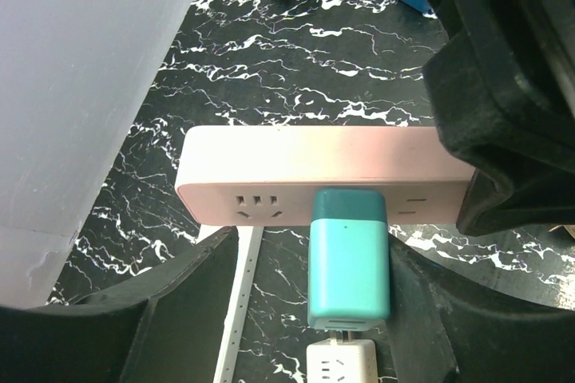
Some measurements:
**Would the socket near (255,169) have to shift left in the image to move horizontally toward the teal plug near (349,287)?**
No.

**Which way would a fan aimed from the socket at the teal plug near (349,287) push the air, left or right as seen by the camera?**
Right.

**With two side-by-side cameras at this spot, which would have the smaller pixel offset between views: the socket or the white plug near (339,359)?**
The white plug.

